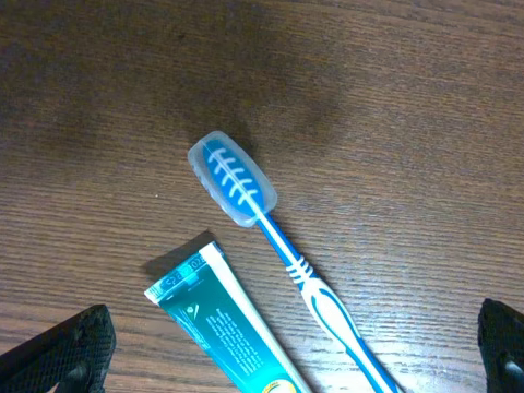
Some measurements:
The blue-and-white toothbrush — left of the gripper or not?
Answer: Yes.
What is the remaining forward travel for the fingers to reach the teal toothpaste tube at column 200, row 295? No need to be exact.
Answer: 4 centimeters.
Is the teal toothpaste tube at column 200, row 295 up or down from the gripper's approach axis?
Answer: Down.
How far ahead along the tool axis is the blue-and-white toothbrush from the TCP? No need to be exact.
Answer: 5 centimeters.
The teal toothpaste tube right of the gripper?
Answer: No.
